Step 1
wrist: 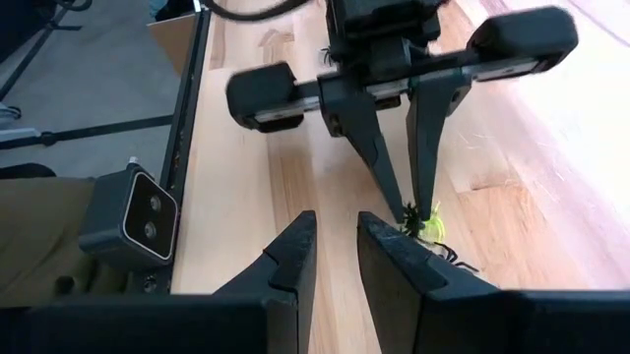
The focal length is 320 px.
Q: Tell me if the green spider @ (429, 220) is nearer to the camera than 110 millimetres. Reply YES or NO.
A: NO
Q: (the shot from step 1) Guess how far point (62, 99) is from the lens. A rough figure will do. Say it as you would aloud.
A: One thousand seven hundred thirty-three millimetres
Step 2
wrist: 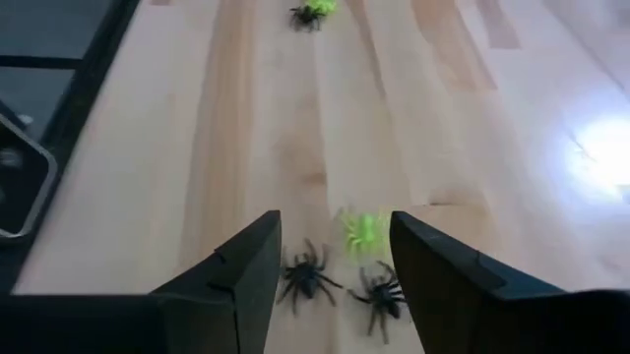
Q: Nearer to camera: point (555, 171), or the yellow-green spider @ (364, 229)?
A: The yellow-green spider @ (364, 229)
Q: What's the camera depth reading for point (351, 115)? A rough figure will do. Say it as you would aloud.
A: Two hundred six millimetres
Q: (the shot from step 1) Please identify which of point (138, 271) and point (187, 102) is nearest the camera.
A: Point (138, 271)
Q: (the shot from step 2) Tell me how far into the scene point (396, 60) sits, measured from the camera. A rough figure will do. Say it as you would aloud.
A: Two hundred forty millimetres
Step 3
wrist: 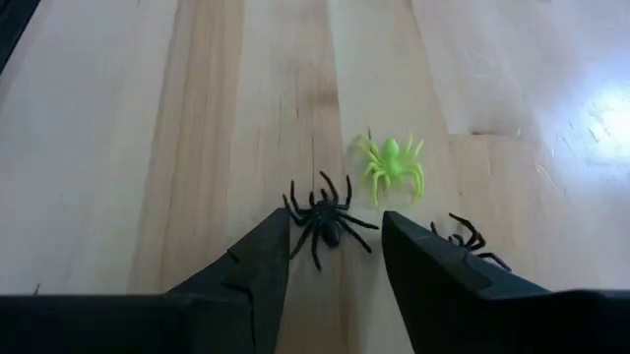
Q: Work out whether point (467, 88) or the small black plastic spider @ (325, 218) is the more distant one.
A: Point (467, 88)
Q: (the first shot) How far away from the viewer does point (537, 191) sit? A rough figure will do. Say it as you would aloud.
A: Two hundred millimetres
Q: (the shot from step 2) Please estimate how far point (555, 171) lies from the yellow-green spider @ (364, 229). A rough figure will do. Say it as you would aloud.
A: One hundred thirty-one millimetres
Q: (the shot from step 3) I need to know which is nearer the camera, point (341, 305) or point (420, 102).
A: Point (341, 305)
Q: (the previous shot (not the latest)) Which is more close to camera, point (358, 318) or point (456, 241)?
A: Point (456, 241)
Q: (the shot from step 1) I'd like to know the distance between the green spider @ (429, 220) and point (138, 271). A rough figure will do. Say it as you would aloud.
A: One hundred seventy-five millimetres
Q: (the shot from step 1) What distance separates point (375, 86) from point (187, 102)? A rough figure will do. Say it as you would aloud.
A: One hundred eighty-six millimetres
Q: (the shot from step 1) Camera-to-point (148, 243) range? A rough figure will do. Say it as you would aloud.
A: One hundred seventy-six millimetres
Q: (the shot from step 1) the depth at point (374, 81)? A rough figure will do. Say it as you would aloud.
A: One hundred eighty-two millimetres
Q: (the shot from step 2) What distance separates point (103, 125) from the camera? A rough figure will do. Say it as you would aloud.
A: One hundred eighty-seven millimetres
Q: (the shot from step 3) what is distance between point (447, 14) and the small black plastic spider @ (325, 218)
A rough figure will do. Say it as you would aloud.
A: One hundred thirty-five millimetres
